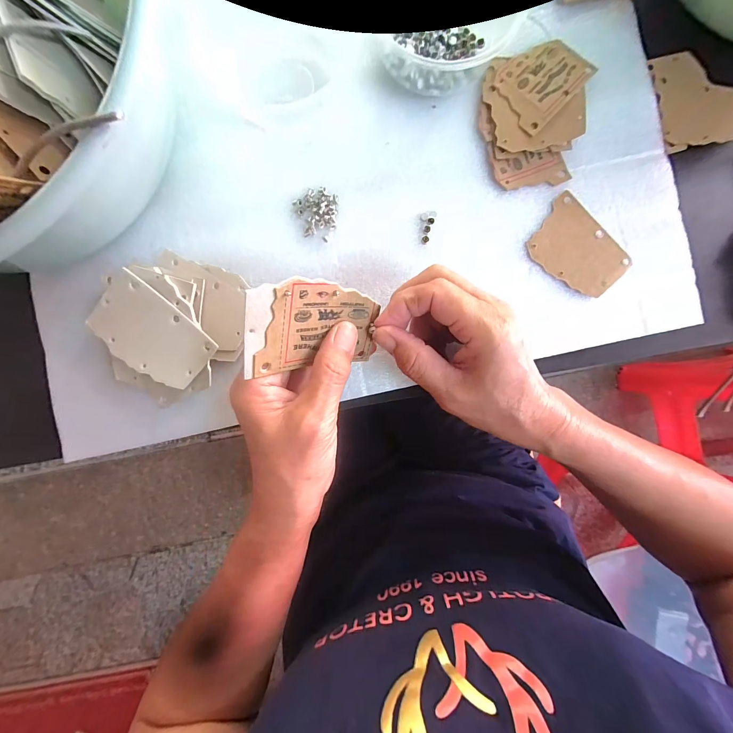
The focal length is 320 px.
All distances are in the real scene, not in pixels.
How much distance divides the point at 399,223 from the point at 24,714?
1.825 m

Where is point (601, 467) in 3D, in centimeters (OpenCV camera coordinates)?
(15.3, 6.6, 20.9)

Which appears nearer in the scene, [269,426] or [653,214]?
[269,426]

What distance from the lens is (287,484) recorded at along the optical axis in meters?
0.182

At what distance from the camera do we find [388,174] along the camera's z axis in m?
0.258

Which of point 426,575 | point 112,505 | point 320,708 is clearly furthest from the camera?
point 112,505

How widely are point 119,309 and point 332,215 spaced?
17.1 cm

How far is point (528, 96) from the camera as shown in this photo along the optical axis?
25.2 cm

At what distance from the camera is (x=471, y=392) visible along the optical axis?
0.621 ft

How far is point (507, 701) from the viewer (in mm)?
158

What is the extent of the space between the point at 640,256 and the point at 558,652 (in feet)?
0.909

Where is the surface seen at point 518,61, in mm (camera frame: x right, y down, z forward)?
(120, -242, 256)

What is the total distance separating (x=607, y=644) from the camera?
171mm

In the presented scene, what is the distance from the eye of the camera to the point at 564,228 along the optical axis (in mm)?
255

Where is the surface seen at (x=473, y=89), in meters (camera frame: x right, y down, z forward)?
(0.084, -0.219, 0.255)

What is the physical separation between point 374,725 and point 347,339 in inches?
7.69

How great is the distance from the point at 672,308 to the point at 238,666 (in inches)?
16.35

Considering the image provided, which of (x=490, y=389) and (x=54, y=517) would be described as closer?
(x=490, y=389)

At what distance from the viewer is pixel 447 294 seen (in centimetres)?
18.1

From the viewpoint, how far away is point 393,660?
184mm

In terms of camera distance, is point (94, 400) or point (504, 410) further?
point (94, 400)

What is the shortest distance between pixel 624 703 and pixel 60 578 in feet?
4.760

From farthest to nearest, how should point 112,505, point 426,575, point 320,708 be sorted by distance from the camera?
point 112,505 → point 426,575 → point 320,708
